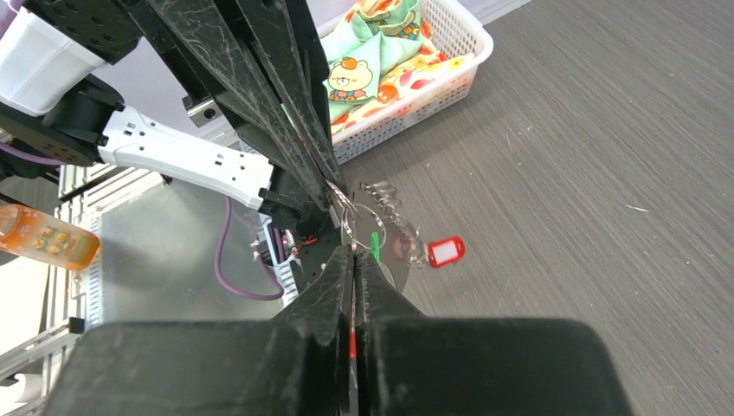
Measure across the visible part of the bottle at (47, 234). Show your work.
Real size ≈ 7.9 cm
Opposite edges: (40, 261), (53, 216)
Apparent size = sqrt((53 - 40)^2 + (261 - 216)^2) = 47 px
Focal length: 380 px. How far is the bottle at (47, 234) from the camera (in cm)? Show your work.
Depth = focal length * real size / apparent size = 380 * 7.9 / 47 = 63.9 cm
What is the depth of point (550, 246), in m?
0.499
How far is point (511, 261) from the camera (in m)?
0.506
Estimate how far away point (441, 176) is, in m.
0.590
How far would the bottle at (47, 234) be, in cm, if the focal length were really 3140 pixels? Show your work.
Depth = focal length * real size / apparent size = 3140 * 7.9 / 47 = 527.8 cm
